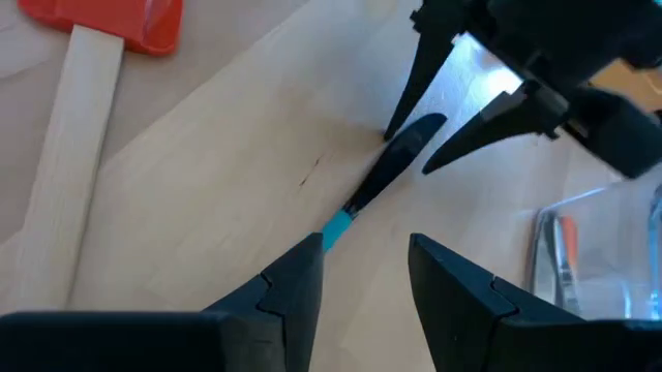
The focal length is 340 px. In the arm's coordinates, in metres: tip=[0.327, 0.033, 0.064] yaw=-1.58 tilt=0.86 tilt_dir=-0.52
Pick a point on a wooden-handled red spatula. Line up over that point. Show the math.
Wooden-handled red spatula: pixel (71, 155)
Spot straight below the gripper: (281, 273)
Offset right in the image: about -0.096 m
Offset up in the image: about 0.041 m
Image right, in the arm's axes = (cos(yaw), sin(yaw)) = (cos(-1.58), sin(-1.58)) = (-0.009, -1.000)
Image up, in the arm's axes = (-sin(yaw), cos(yaw)) = (1.000, -0.009)
Move = offset right * image right + offset up * image up = -0.096 * (-0.009, -1.000) + 0.041 * (1.000, -0.009) = (0.042, 0.096) m
Goal = tip + move = (0.327, 0.033) + (0.042, 0.096) = (0.369, 0.129) m
Distance to move = sqrt(0.042^2 + 0.096^2) = 0.105 m
Lined up to begin with (within 0.02 m)? 0.105 >= 0.02, so no
